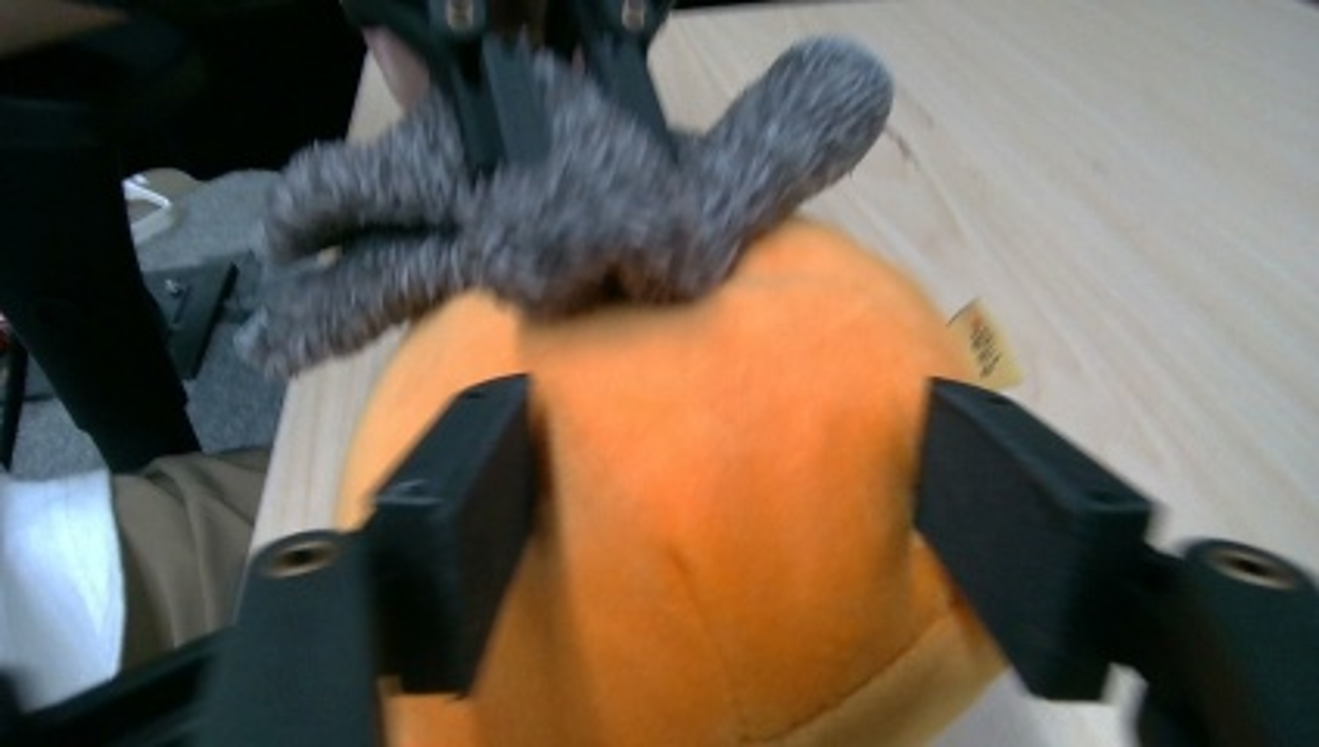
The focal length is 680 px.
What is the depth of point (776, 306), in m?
0.106
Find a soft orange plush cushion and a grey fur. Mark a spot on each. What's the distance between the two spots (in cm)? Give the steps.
Soft orange plush cushion: at (735, 611), depth ≈ 9.5 cm
Grey fur: at (592, 225), depth ≈ 10.2 cm
Gap in the image plane ≈ 6.0 cm
Depth gap = 10.2 − 9.5 = 0.7 cm
Distance = √(gap in the image plane² + depth gap²) = √(6.0² + 0.7²) = 6.0 cm
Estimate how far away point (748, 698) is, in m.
0.096
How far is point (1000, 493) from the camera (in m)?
0.074
